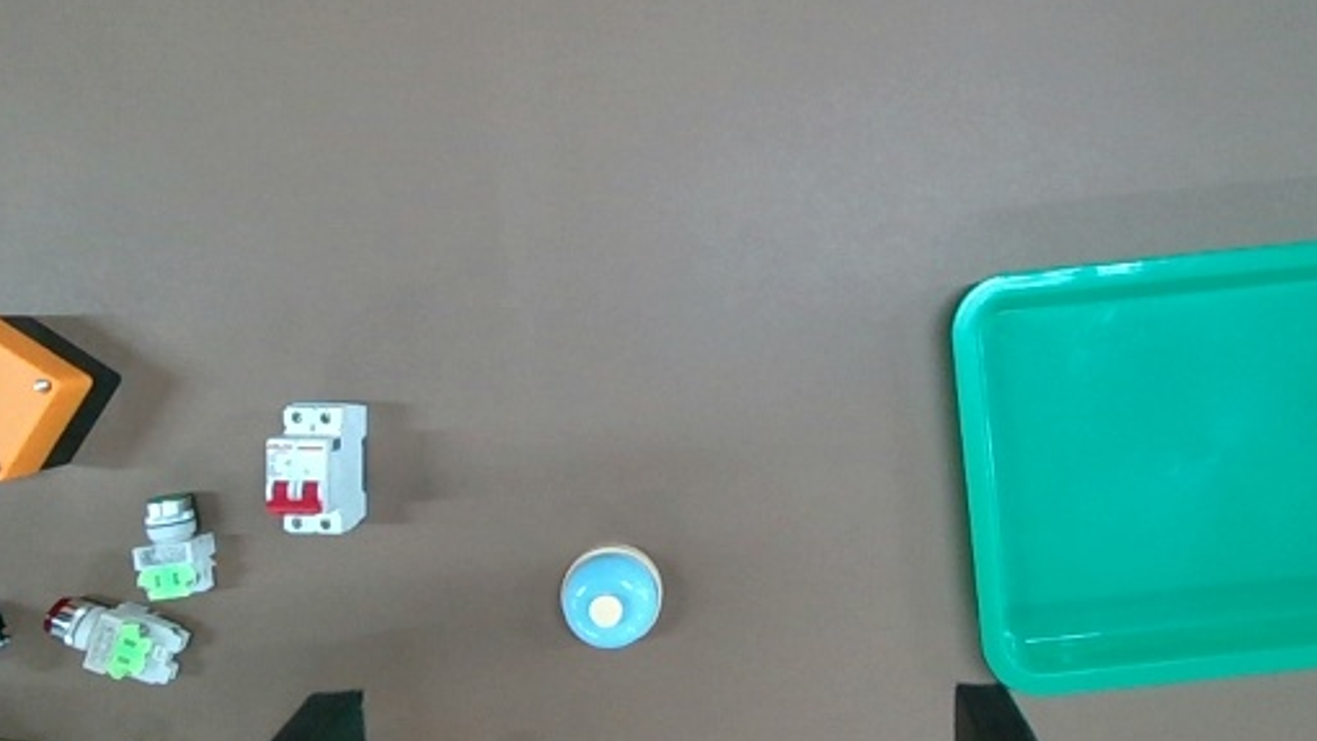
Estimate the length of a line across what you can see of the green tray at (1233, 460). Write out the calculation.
True size ≈ 26.3 cm
Edges: (1213, 255), (1256, 671)
Apparent size = √((1256 − 1213)² + (671 − 255)²) = 418 px
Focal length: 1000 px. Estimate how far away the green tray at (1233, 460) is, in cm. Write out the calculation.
Depth = focal length × true size / apparent size = 1000 × 26.3 / 418 = 62.9 cm
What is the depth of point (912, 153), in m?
0.64
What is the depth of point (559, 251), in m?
0.64
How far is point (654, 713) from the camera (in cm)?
65.0
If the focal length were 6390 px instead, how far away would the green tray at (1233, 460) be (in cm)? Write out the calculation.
Depth = focal length × true size / apparent size = 6390 × 26.3 / 418 = 402.1 cm
